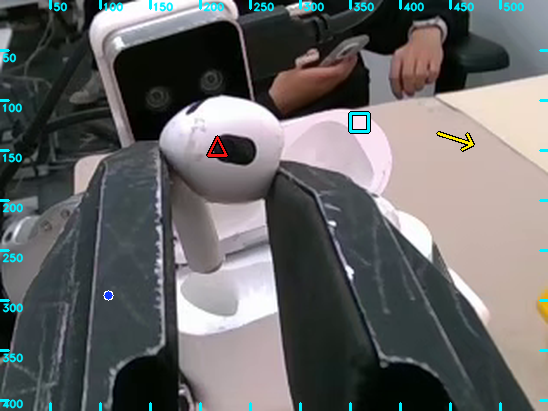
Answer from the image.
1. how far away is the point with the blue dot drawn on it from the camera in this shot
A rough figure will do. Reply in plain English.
Close to 64 mm.
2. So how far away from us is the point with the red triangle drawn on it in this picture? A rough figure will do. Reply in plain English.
That's 97 mm.
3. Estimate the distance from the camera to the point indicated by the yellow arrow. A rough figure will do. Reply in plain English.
The point indicated by the yellow arrow sits about 653 mm away.
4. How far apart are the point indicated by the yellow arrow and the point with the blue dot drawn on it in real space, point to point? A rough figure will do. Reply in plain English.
The distance is about 623 mm.
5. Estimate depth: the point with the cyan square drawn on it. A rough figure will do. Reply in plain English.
Roughly 137 mm from the viewpoint.
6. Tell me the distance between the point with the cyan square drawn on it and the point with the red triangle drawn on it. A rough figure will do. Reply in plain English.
Around 47 mm.
